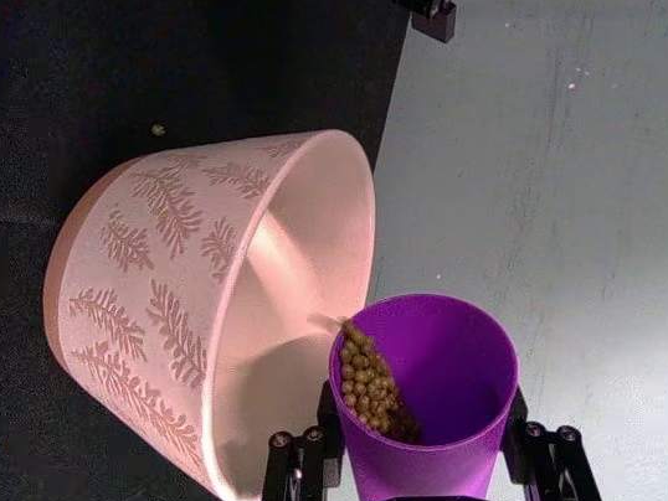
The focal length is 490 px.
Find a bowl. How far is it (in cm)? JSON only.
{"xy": [176, 290], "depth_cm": 12.8}
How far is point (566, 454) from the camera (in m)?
0.13
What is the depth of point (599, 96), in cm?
72.4
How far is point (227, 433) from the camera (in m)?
0.19
